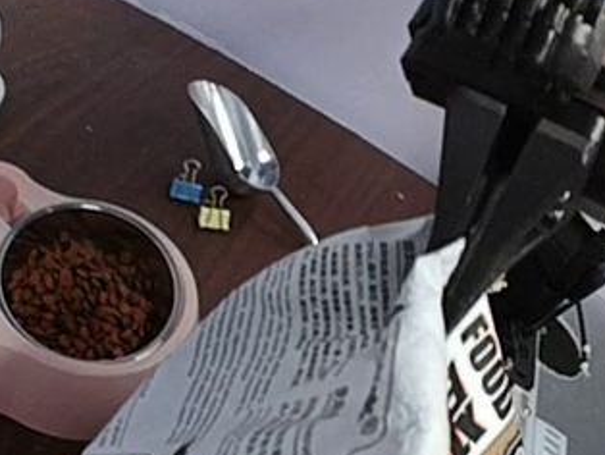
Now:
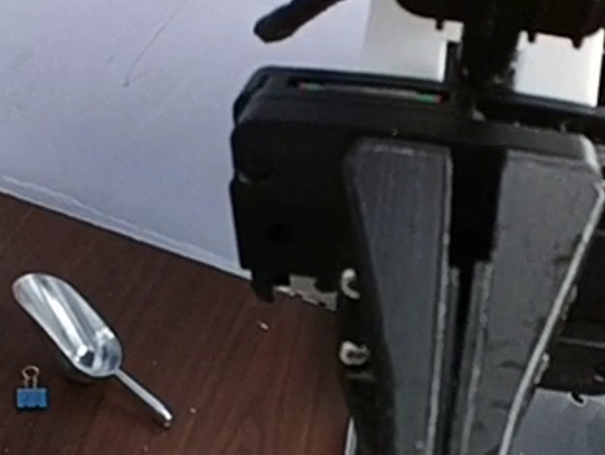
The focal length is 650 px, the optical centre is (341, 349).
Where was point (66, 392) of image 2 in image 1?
[216, 199]
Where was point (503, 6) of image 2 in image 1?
moved
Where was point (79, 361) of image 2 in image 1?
[238, 171]
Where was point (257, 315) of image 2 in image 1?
[395, 185]
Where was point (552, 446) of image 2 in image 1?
out of view
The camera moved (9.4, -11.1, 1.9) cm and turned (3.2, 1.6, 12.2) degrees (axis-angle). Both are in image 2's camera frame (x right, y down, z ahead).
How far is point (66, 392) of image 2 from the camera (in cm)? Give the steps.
Match in image 1: (216, 199)
Lens distortion: too large to triangulate
Estimated depth ≈ 52.7 cm
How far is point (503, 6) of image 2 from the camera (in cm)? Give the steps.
Match in image 1: it moved, so can't triangulate
Estimated depth ≈ 8.3 cm
